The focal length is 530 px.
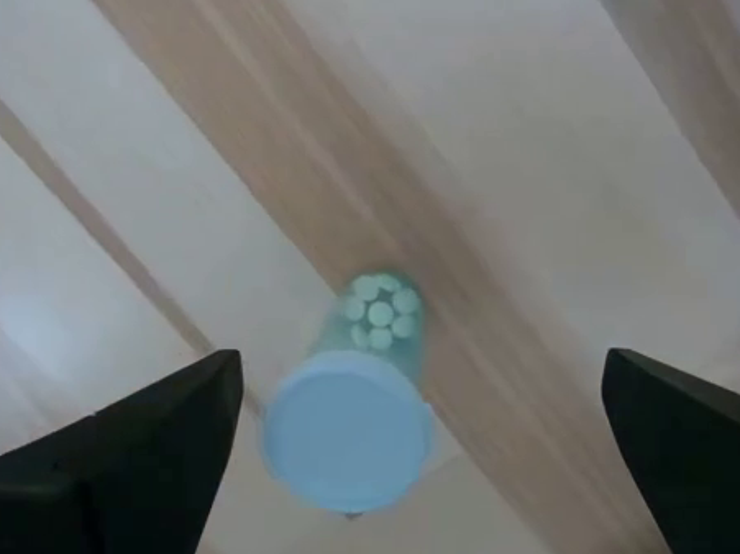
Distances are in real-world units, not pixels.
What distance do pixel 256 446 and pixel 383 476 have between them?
0.089m

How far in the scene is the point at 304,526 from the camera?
0.559 feet

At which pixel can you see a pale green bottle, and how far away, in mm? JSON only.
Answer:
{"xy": [355, 412], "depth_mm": 80}

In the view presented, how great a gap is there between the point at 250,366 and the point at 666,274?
11.2 cm

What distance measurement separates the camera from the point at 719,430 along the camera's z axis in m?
0.074

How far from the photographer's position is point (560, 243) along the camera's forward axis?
0.129m

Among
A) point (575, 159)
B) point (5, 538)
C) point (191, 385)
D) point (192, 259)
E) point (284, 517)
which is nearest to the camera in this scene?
point (5, 538)

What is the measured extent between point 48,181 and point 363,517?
0.437 feet

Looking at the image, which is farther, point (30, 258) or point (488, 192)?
point (30, 258)

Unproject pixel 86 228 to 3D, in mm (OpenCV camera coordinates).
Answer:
(-77, -13, 143)

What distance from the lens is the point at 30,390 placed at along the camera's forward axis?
0.165m

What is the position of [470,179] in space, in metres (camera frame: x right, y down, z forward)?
(0.024, -0.023, 0.126)

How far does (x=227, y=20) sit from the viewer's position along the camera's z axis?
121mm

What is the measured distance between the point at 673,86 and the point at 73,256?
0.156 metres

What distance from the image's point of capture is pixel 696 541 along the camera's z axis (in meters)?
0.079

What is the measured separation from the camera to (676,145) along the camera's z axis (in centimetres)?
11.8

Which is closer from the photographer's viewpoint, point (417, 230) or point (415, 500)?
point (417, 230)

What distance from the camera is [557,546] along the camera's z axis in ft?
0.527
